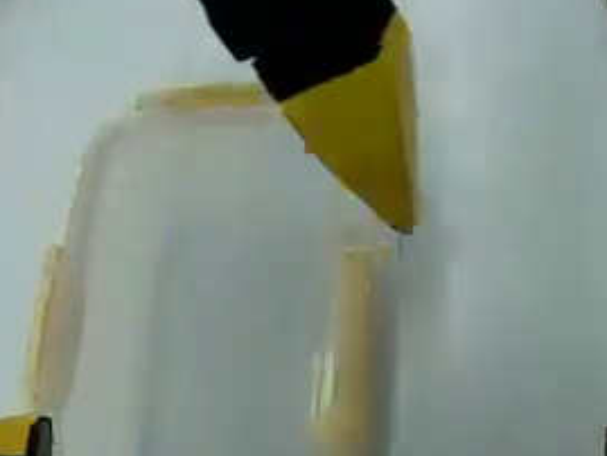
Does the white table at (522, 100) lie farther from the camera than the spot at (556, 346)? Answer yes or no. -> yes
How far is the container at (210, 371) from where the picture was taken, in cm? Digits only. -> 20.9
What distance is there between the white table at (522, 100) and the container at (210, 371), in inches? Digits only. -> 7.8
